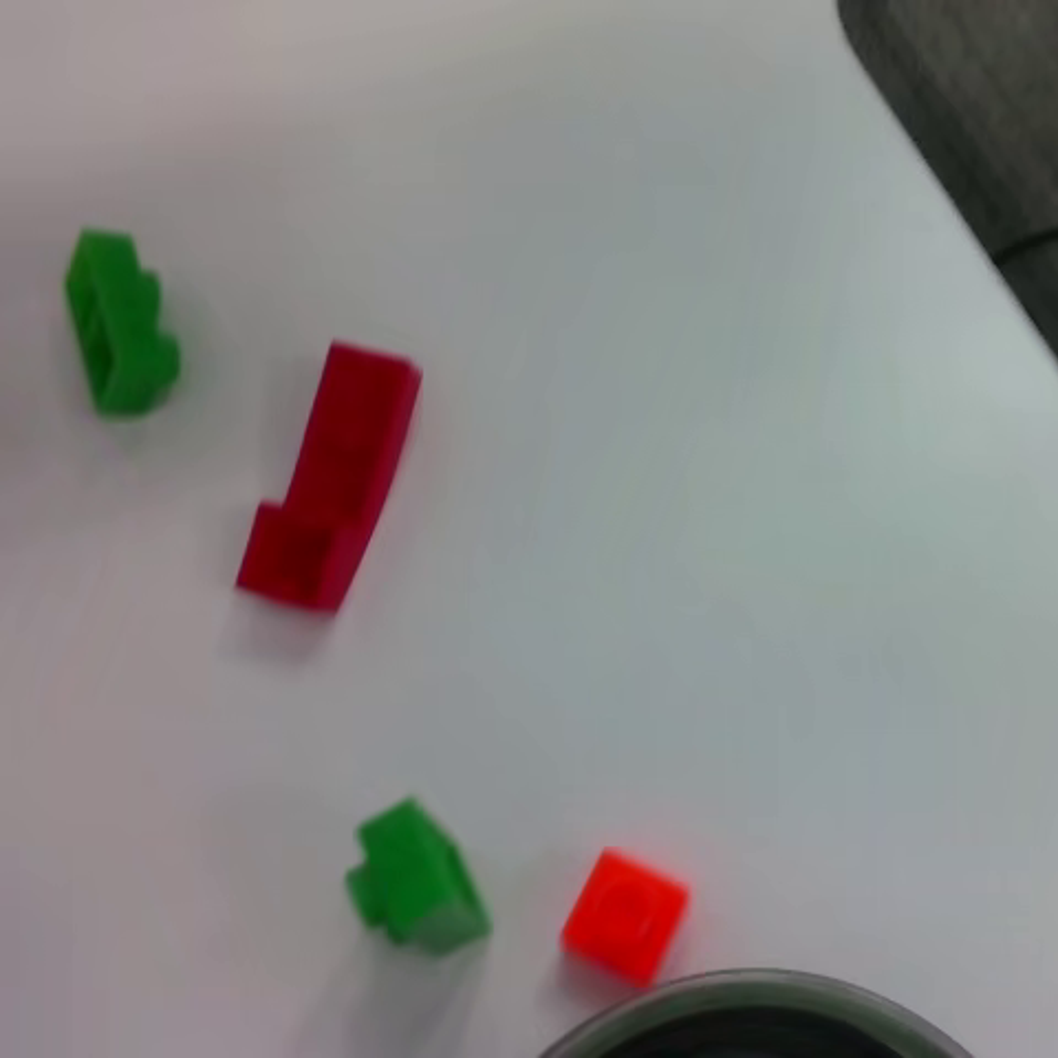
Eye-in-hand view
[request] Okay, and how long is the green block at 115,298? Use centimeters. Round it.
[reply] It comes to about 3cm.
